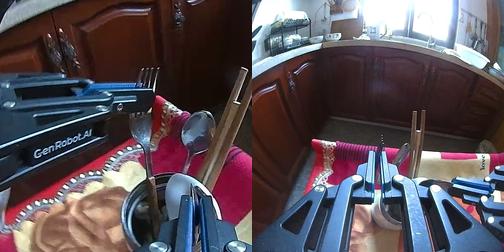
Need to know the nearer one: point (x=27, y=35) or the spoon at pixel (x=198, y=132). spoon at pixel (x=198, y=132)
Measure how far the metal cup at pixel (x=131, y=215) and the spoon at pixel (x=198, y=132) are from each other. [cm] 9.5
For this image, determine the depth of point (x=54, y=126). [cm] 10.6
What's the depth to point (x=203, y=26)? [cm] 81.8
Is the metal cup at pixel (x=131, y=215) nearer than 10 cm to the camera or not? Write 1 for yes and 0 for no. 0
